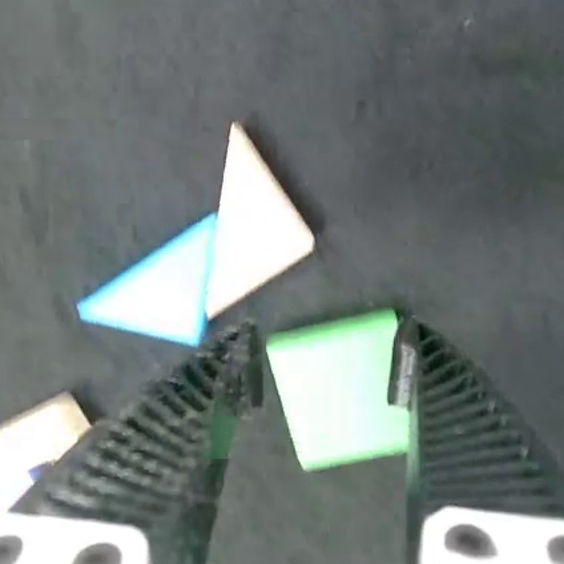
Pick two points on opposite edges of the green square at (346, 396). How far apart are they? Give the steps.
Actual size ≈ 3.8 cm
Endpoints: (331, 322), (359, 460)
Size in the image = sqrt((359 - 331)^2 + (460 - 322)^2) = 141 px
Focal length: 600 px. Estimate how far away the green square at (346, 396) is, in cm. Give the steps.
Depth = focal length * actual size / size in the image = 600 * 3.8 / 141 = 16.2 cm
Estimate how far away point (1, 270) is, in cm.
17.2
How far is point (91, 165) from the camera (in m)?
0.161
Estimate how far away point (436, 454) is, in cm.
9.1
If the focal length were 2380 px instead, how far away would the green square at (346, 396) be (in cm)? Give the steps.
Depth = focal length * actual size / size in the image = 2380 * 3.8 / 141 = 64.1 cm
